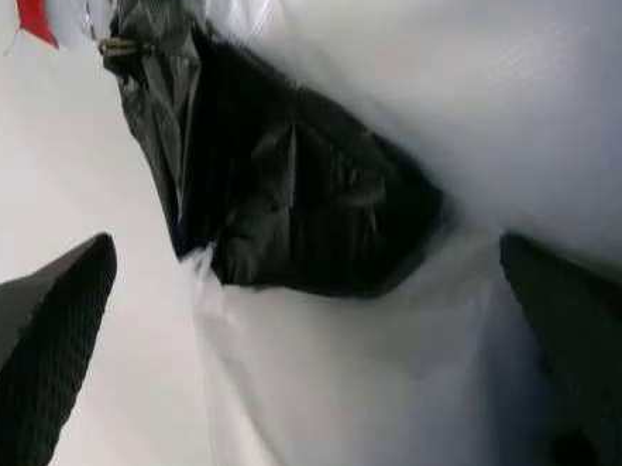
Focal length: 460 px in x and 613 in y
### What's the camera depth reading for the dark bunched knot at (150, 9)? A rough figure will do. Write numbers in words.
one hundred twenty-six millimetres

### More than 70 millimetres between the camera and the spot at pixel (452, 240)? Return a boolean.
true

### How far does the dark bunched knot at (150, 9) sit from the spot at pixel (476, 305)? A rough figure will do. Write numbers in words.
one hundred eight millimetres

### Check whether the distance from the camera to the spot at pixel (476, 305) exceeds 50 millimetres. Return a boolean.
true

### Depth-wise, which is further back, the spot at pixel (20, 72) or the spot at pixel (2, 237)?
the spot at pixel (2, 237)

